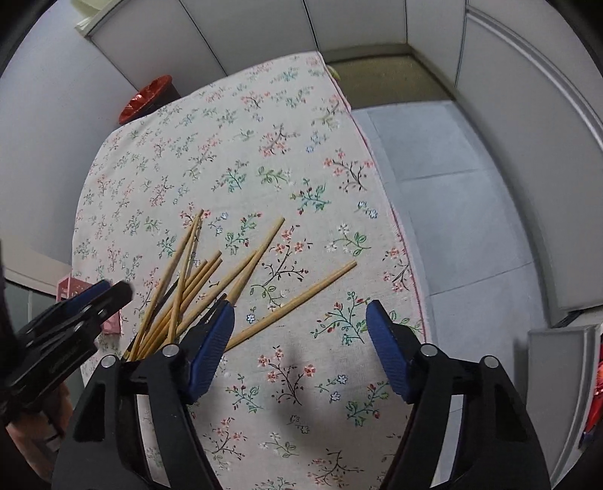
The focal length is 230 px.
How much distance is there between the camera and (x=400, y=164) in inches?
22.25

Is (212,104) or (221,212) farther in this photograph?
(212,104)

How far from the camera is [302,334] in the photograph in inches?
7.69

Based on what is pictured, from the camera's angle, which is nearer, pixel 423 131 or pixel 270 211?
pixel 270 211

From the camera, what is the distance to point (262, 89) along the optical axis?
1.044ft

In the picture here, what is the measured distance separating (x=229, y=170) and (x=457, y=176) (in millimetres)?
575

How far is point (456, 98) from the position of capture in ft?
1.792

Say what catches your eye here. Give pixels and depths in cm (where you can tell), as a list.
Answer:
- grey tiled floor [452,189]: 50.5 cm
- holder [68,287]

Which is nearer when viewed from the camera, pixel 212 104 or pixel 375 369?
pixel 375 369

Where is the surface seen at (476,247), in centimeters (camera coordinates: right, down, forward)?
(42.6, 0.2, 44.9)

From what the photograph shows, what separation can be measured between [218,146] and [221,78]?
2.519ft

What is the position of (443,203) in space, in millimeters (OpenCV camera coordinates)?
(359, -109, 503)

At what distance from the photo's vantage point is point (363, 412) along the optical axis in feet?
0.515

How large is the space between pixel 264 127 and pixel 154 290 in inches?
10.45

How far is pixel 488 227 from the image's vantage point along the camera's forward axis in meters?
0.449

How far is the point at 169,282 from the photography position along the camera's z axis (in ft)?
0.837

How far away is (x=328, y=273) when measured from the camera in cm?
20.6

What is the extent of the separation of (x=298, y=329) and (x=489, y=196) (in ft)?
2.031
